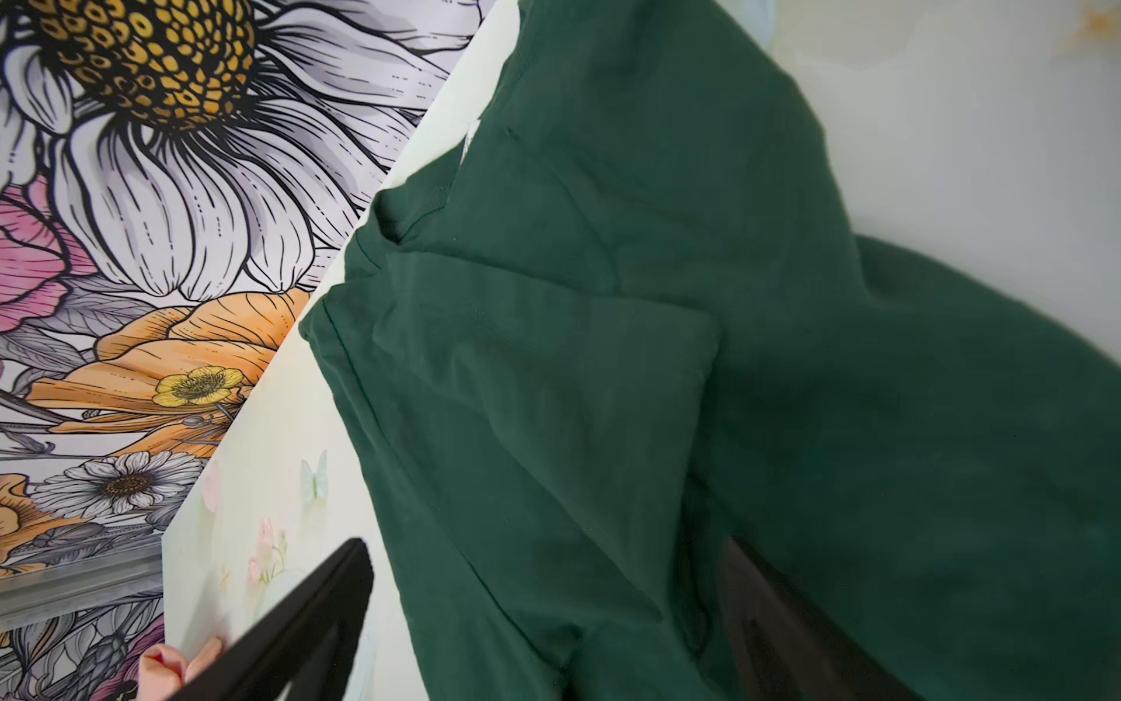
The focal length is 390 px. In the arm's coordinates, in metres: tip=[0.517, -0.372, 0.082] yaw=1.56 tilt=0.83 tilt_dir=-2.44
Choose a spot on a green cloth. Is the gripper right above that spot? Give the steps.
Green cloth: pixel (628, 361)
Going straight down, the gripper lands at: (644, 504)
Offset right in the picture ≈ -0.001 m
Offset up in the picture ≈ 0.049 m
Picture right, in the arm's axes = (cos(yaw), sin(yaw)) = (cos(1.56), sin(1.56)) = (0.011, 1.000)
Picture up, in the arm's axes = (-sin(yaw), cos(yaw)) = (-1.000, 0.011)
Move = offset right · picture right + offset up · picture up = -0.001 · (0.011, 1.000) + 0.049 · (-1.000, 0.011) = (-0.049, 0.000) m
Goal = tip + move = (0.517, -0.372) + (-0.049, 0.000) = (0.468, -0.372) m
Length of the move = √((-0.049)² + 0.000²) = 0.049 m
Lined up (within 0.02 m)? 0.049 ≥ 0.02, so no
